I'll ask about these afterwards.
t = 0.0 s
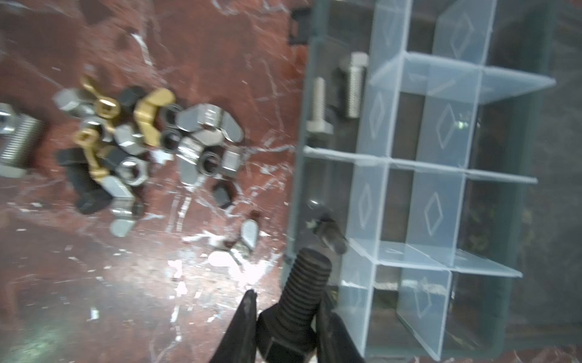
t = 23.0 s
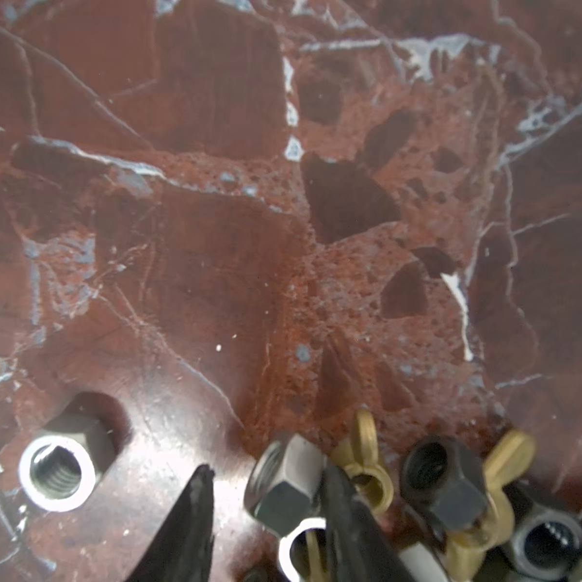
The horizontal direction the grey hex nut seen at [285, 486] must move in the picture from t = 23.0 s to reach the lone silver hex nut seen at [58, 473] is left.
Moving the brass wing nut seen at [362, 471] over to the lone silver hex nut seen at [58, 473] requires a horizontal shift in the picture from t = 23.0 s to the left.
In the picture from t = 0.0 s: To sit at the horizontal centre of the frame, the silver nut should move right.
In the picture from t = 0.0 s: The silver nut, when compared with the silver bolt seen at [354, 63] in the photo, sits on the left.
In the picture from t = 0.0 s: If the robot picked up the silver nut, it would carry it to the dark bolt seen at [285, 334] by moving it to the right in the frame.
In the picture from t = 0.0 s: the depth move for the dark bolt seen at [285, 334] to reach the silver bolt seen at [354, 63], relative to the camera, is farther
